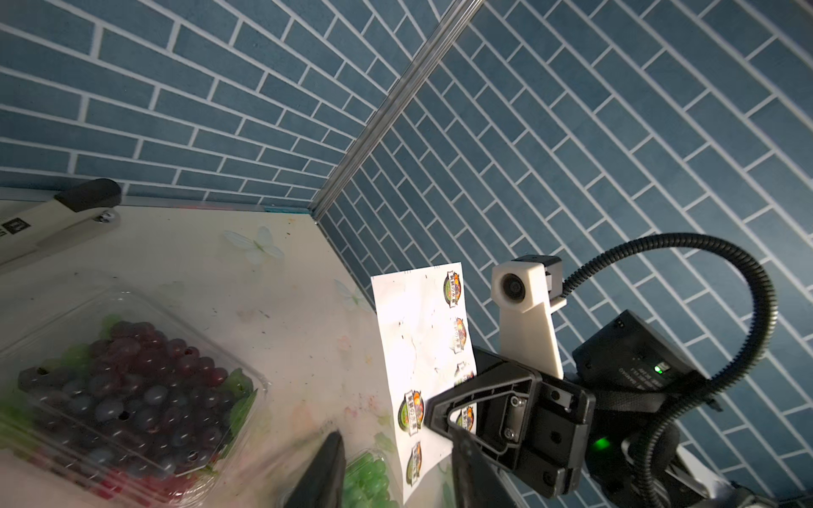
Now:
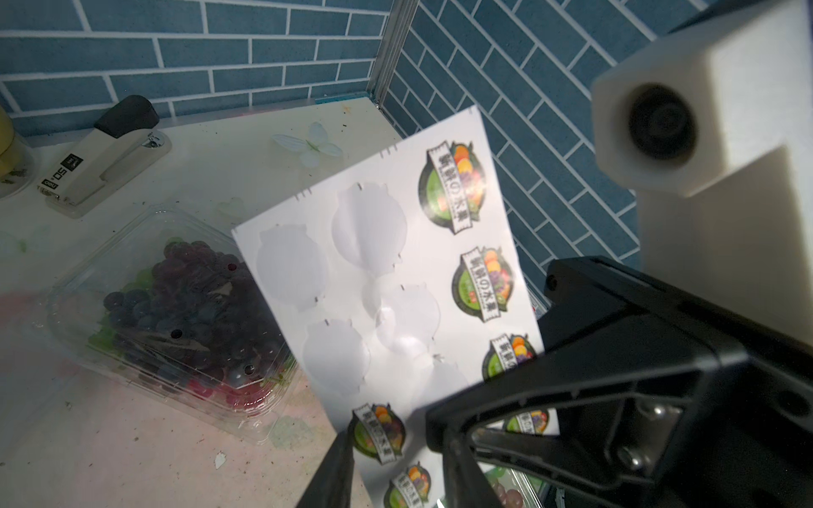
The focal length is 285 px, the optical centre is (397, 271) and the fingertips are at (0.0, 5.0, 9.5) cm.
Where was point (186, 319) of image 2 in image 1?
[128, 402]
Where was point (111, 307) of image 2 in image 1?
[32, 383]
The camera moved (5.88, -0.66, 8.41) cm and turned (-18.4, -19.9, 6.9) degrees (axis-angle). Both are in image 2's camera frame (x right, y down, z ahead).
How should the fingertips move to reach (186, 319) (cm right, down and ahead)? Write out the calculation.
In image 1: (128, 402)
Lens distortion: small
Without the rotation = (128, 402) rotated by (18.4, 19.9, -6.9) degrees = (294, 305)
Disparity in x = 294 − 186 = 108 px
Pixels from centre = 294 − 397 = -103 px
Depth = (focal length × move right − pixels from centre × move ahead) / disparity = (285 × 5.88 − (-103) × 8.41) / 108 = (1675.8 − (-866.23)) / 108 = 2542.03 / 108 = 23.5 cm
Right of the camera ≈ -17.3 cm
Down from the camera ≈ 3.6 cm
From the fingertips = (right, down, depth) − fingertips = (-17.3, 3.6, 23.5) − (0.0, 5.0, 9.5) = (-17.3, -1.4, 14.0) cm
Would the fingertips close on that exact spot? no
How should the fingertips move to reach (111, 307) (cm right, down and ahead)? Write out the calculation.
In image 1: (32, 383)
Lens distortion: small
Without the rotation = (32, 383) rotated by (18.4, 19.9, -6.9) degrees = (238, 294)
Disparity in x = 238 − 111 = 127 px
Pixels from centre = 238 − 397 = -159 px
Depth = (focal length × move right − pixels from centre × move ahead) / disparity = (285 × 5.88 − (-159) × 8.41) / 127 = (1675.8 − (-1337.19)) / 127 = 3012.99 / 127 = 23.7 cm
Right of the camera ≈ -23.8 cm
Down from the camera ≈ 2.7 cm
From the fingertips = (right, down, depth) − fingertips = (-23.8, 2.7, 23.7) − (0.0, 5.0, 9.5) = (-23.8, -2.3, 14.2) cm
Would the fingertips close on that exact spot? no
